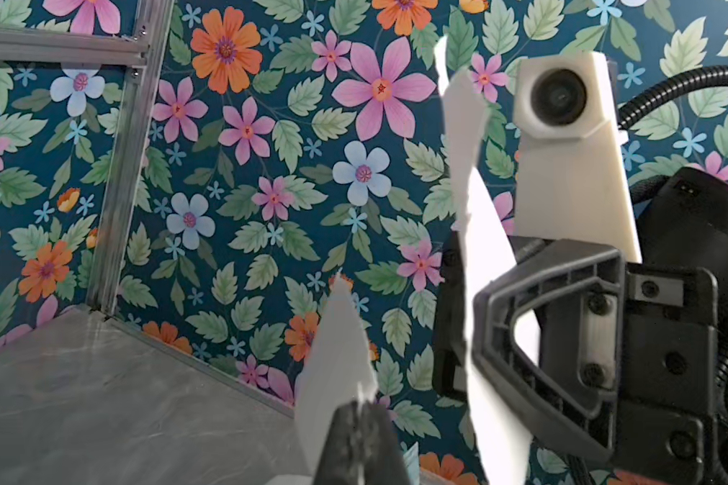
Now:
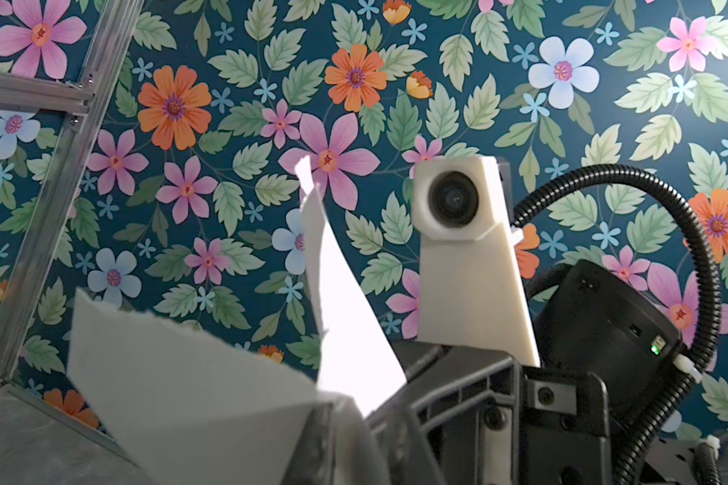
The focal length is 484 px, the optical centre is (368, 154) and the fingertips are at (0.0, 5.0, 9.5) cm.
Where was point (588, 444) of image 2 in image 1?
[695, 332]
